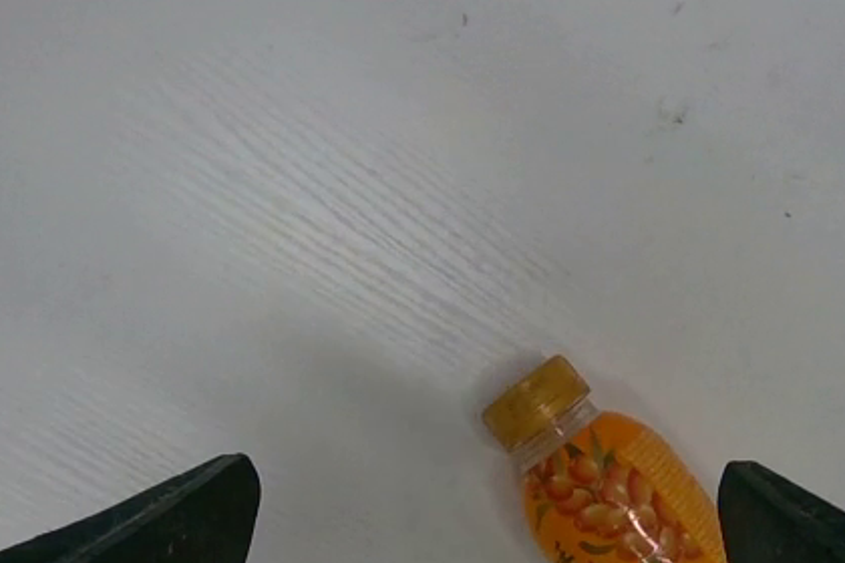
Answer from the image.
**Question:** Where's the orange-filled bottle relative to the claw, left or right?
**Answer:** Right, as far as I can tell.

